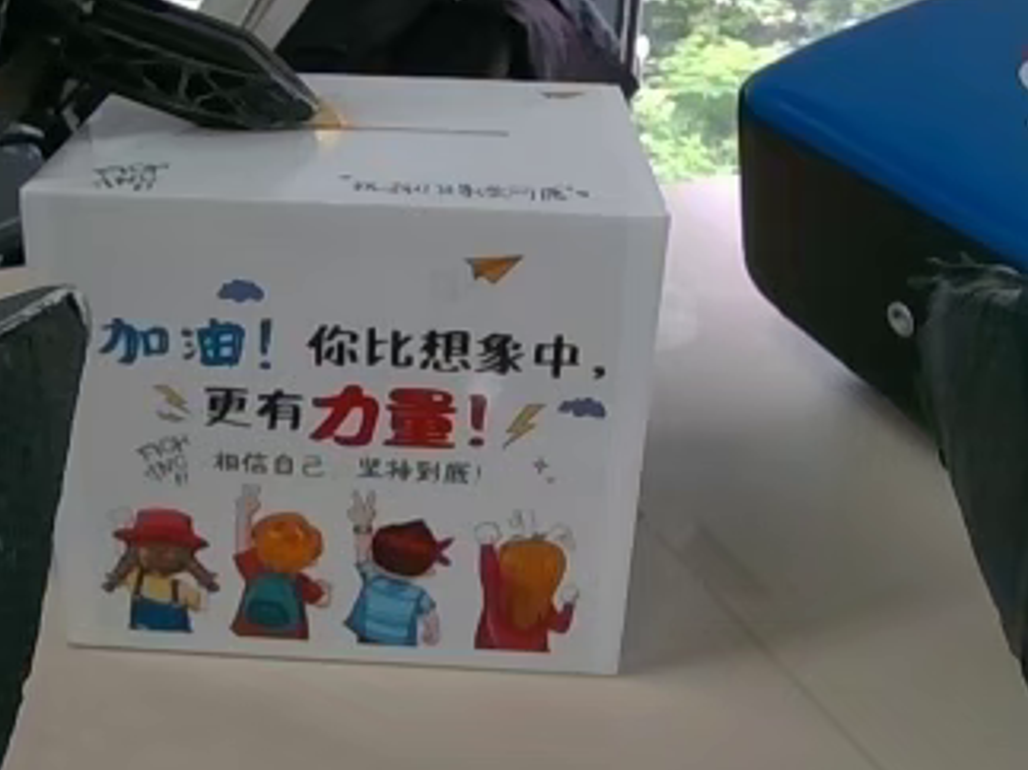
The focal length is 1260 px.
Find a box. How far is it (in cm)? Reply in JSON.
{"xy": [358, 431], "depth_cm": 33.7}
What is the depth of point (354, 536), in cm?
34.7
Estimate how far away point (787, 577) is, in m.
0.382
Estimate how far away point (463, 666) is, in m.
0.350
